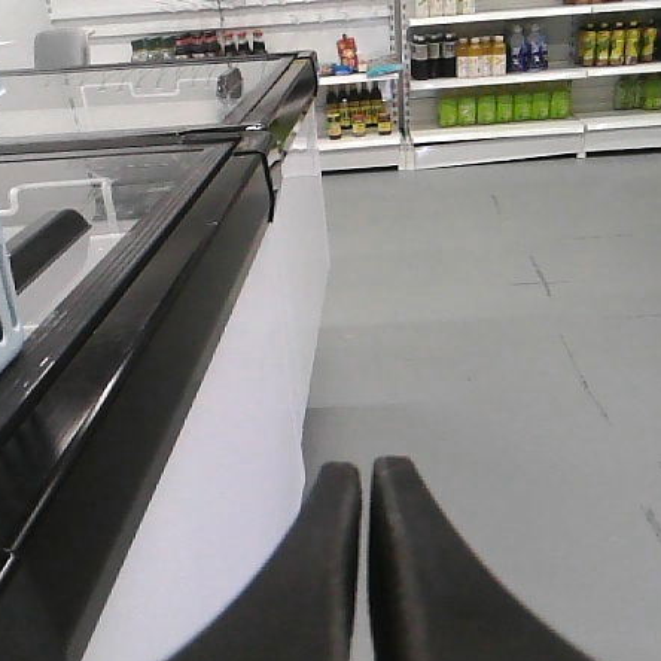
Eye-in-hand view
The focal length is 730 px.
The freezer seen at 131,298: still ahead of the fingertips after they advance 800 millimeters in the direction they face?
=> No
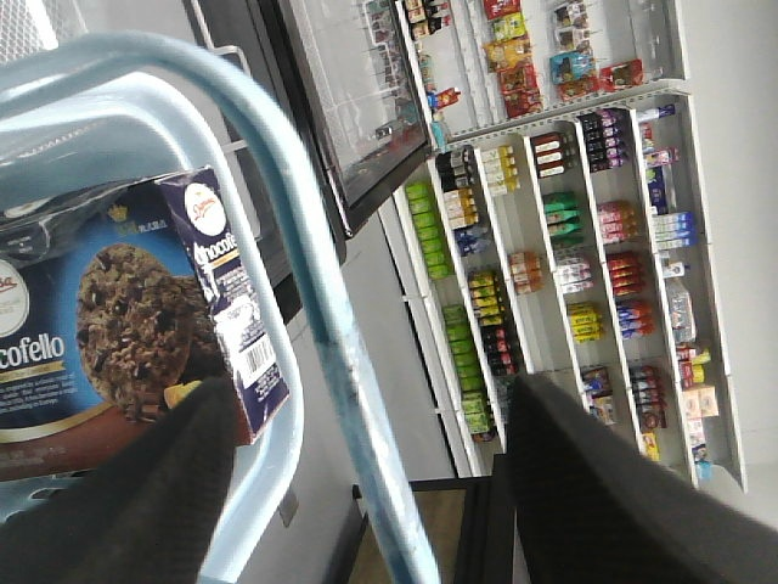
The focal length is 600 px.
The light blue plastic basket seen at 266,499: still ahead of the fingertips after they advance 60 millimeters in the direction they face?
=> Yes
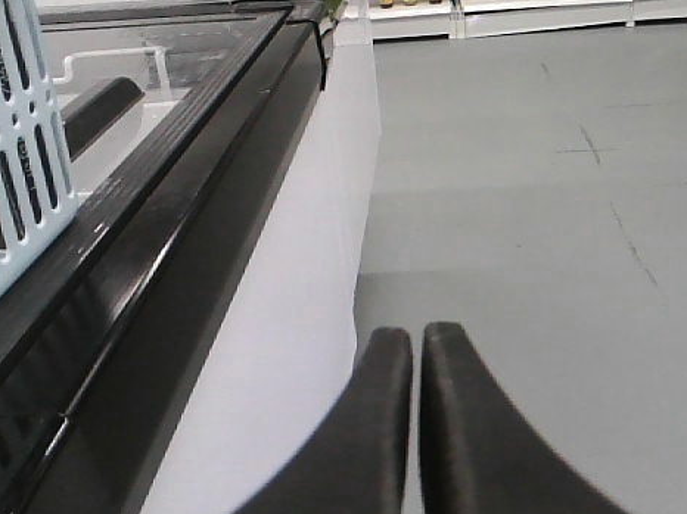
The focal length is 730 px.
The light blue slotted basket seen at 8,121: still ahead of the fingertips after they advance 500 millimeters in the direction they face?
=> No
